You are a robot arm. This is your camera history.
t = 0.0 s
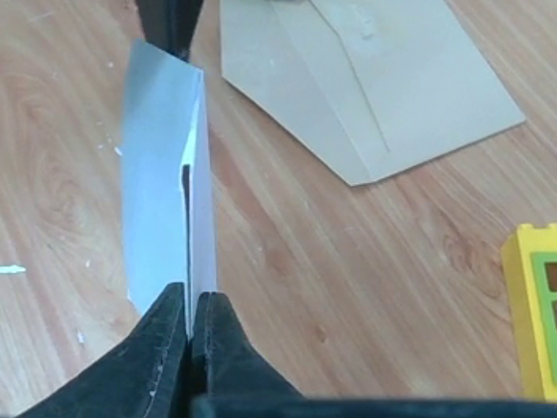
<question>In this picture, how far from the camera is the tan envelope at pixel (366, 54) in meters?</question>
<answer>0.473 m.</answer>
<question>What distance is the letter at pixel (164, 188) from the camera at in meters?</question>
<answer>The camera is 0.191 m from the letter at pixel (164, 188).</answer>
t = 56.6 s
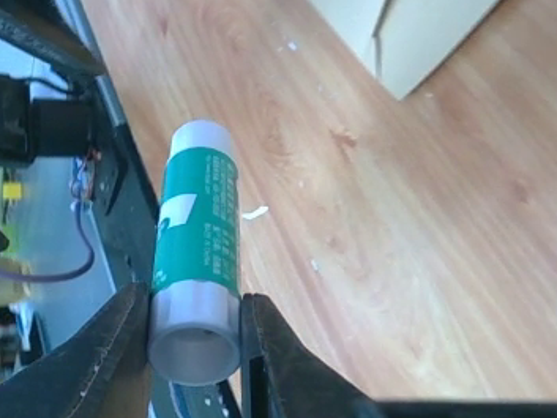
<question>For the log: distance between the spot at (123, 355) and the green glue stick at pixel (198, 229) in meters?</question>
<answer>approx 0.046 m</answer>
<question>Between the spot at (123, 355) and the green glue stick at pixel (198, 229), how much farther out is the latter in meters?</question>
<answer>Depth difference is 0.041 m.</answer>
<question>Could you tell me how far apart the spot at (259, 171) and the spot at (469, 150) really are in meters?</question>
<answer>Just about 0.170 m.</answer>
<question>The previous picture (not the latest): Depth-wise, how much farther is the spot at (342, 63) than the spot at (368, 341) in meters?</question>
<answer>Roughly 0.074 m farther from the camera.</answer>
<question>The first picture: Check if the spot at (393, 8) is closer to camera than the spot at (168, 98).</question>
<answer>No</answer>
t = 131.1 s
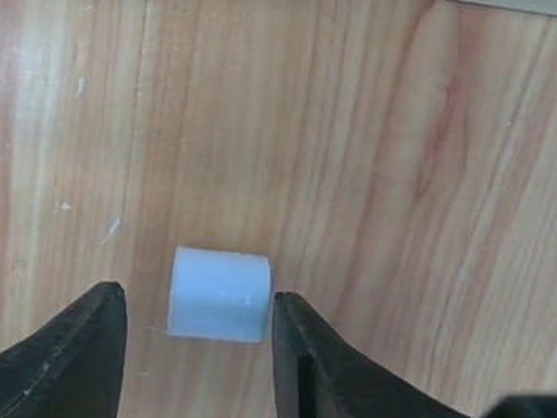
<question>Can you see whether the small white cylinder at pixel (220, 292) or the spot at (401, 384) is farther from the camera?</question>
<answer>Farther: the small white cylinder at pixel (220, 292)</answer>
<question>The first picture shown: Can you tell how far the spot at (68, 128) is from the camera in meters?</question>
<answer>Looks like 0.450 m.</answer>
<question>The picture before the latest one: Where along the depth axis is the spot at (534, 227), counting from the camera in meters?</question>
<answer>Estimated at 0.256 m.</answer>
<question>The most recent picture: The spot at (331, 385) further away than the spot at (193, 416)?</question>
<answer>No</answer>
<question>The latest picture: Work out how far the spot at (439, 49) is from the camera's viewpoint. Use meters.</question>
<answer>Roughly 0.146 m from the viewpoint.</answer>
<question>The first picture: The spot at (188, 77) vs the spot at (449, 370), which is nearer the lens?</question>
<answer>The spot at (188, 77) is nearer the lens.</answer>
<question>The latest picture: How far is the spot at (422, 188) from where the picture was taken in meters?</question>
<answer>The camera is 0.159 m from the spot at (422, 188).</answer>
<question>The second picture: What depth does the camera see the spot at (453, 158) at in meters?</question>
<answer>That's 0.290 m.</answer>
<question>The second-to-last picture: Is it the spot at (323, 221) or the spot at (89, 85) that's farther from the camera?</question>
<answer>I think the spot at (89, 85).</answer>
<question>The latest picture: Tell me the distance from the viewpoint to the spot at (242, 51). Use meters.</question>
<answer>The camera is 0.141 m from the spot at (242, 51).</answer>
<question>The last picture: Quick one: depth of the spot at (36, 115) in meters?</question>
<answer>0.141 m or so.</answer>
